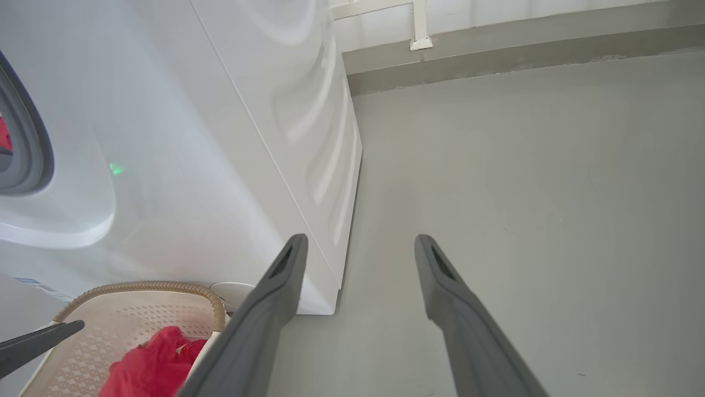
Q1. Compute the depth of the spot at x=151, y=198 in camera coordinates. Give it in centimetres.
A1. Close to 22.3 centimetres.

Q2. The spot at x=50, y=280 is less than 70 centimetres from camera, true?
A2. Yes.

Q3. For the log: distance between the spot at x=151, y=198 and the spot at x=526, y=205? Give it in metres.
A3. Looks like 0.525 metres.

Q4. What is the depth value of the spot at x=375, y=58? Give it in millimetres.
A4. Around 889 millimetres.

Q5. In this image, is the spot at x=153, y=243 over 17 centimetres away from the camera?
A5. Yes.

